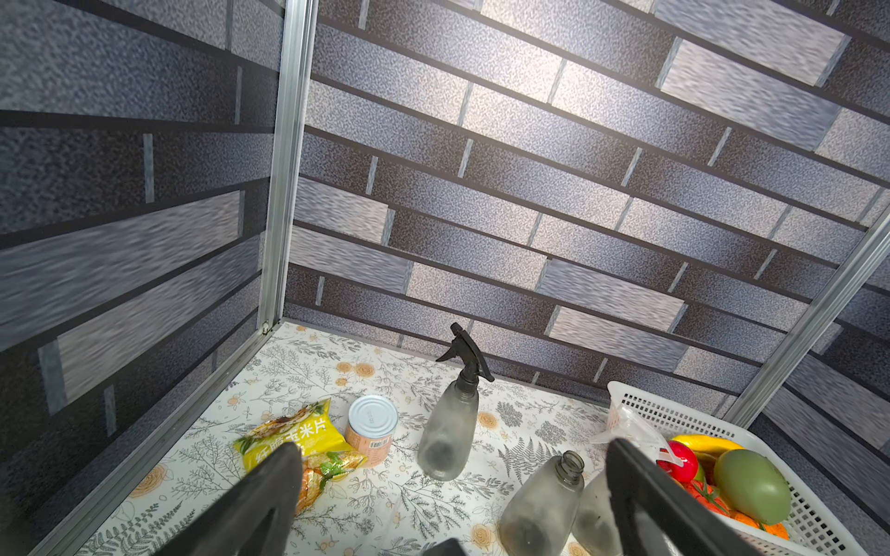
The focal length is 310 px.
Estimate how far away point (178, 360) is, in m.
0.47
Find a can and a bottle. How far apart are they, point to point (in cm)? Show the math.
Can: at (372, 410), depth ≈ 47.4 cm
Bottle: at (446, 441), depth ≈ 45.6 cm
Difference across the image ≈ 11.8 cm
Depth difference = 47.4 − 45.6 = 1.8 cm
Distance = √(difference across the image² + depth difference²) = √(11.8² + 1.8²) = 11.9 cm
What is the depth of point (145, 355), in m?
0.40
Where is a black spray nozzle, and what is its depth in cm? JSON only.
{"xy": [465, 348], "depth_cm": 44.5}
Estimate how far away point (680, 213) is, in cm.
66.4
